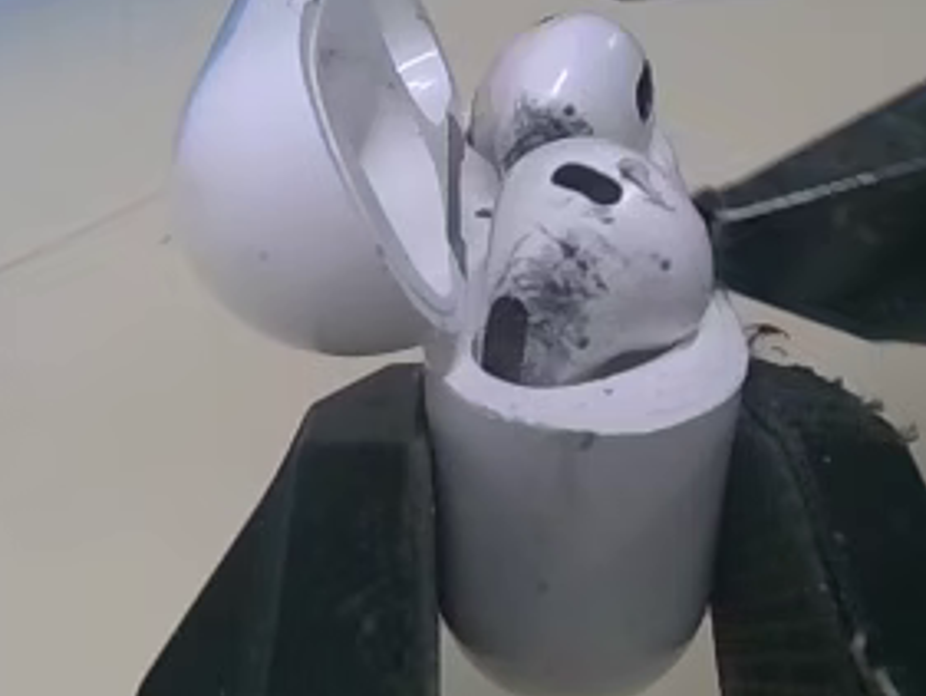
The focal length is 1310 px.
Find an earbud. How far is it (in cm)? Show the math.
Position in the image: (598, 272)
Opposite edges: (489, 262), (710, 262)
Size in the image = 710 - 489 = 221 px
Real size ≈ 1.3 cm
Depth = focal length × real size / size in the image = 1310 × 1.3 / 221 = 7.7 cm
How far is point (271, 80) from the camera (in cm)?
8.1
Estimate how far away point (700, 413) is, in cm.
7.6
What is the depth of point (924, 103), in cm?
9.4
